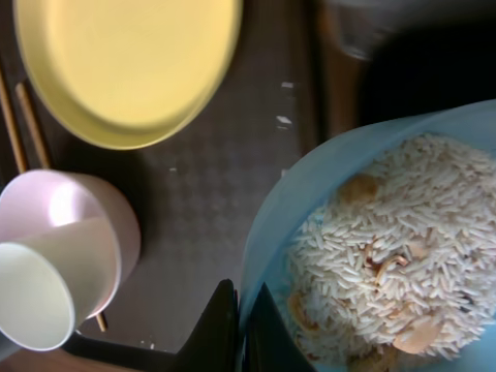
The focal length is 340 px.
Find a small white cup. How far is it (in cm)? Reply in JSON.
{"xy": [47, 275], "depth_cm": 20.6}
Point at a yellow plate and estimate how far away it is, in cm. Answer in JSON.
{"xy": [127, 58], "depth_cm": 24.4}
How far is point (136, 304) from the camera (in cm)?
30.0
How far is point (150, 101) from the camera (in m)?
0.243
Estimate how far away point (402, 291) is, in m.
0.105
